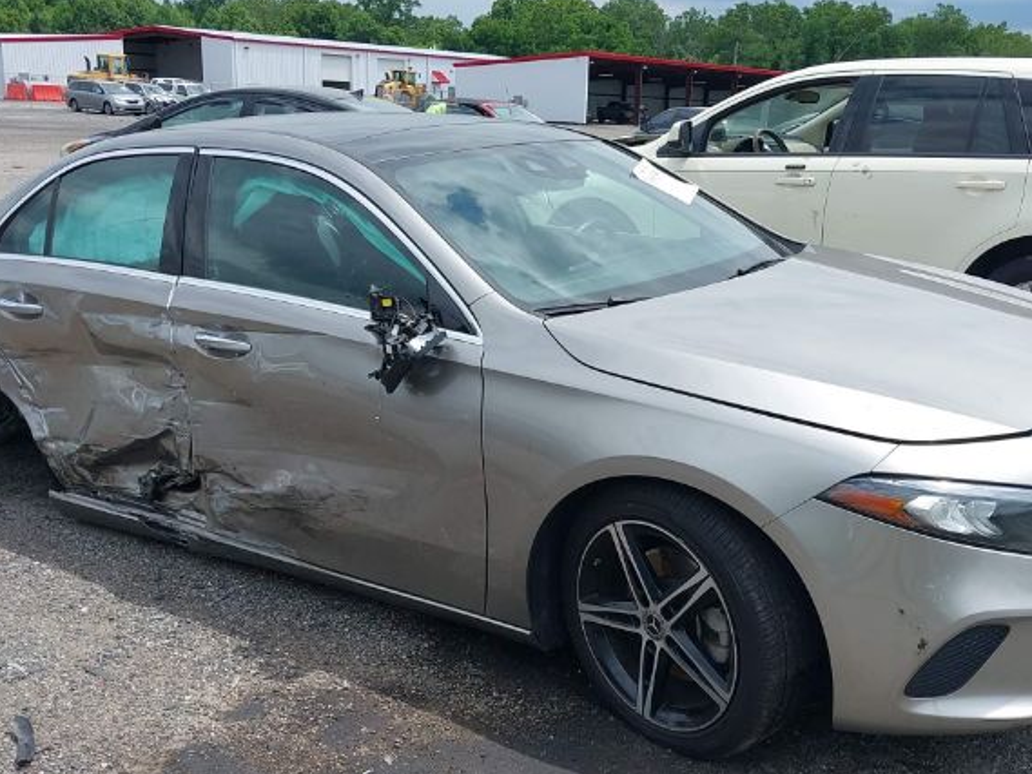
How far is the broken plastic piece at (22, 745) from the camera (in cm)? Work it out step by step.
Endpoints: (20, 714), (27, 767)
True span: about 14.7 cm
Apparent span = sqrt((27 - 20)^2 + (767 - 714)^2) = 53 px
Focal length: about 1220 px
Distance from the camera = focal length * true span / apparent span = 1220 * 14.7 / 53 = 338.4 cm
